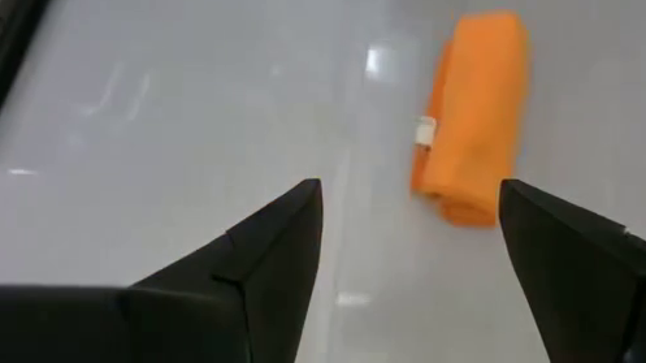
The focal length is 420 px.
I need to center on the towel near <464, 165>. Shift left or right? right
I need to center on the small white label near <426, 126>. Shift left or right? right
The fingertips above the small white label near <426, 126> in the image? no
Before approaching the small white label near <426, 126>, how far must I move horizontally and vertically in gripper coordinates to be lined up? right: 2.6 centimetres, down: 4.1 centimetres
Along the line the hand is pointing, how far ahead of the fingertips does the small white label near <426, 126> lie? 18.0 centimetres
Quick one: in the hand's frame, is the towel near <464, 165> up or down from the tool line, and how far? down: 5.5 centimetres
